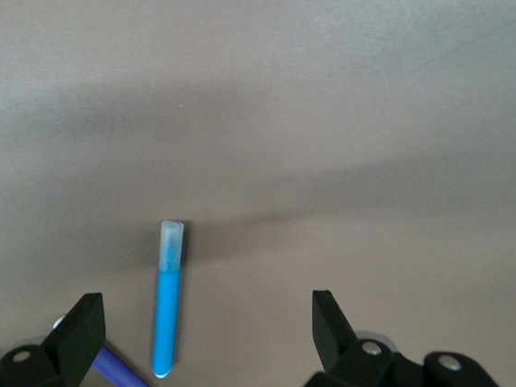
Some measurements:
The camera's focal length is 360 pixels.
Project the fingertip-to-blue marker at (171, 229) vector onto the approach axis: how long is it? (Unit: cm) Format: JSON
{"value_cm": 8.6}
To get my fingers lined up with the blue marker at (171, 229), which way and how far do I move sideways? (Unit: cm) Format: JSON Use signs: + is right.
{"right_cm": -3.0}
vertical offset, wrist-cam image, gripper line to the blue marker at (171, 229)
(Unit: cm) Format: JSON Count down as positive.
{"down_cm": -0.8}
